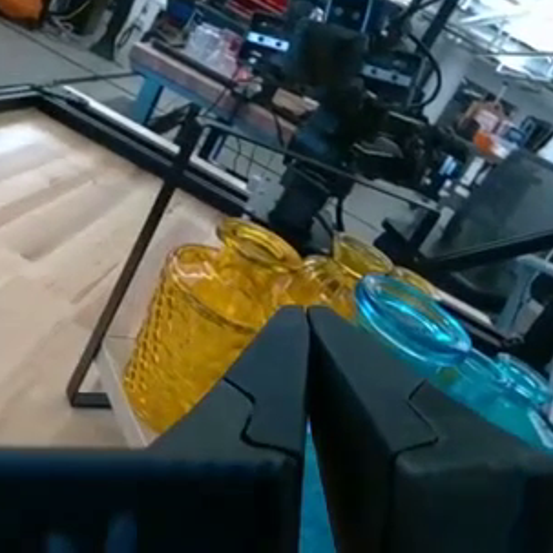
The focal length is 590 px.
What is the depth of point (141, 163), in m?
0.771
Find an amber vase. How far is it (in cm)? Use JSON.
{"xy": [219, 296], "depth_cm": 26.7}
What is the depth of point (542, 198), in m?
2.763
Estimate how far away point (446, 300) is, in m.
0.869
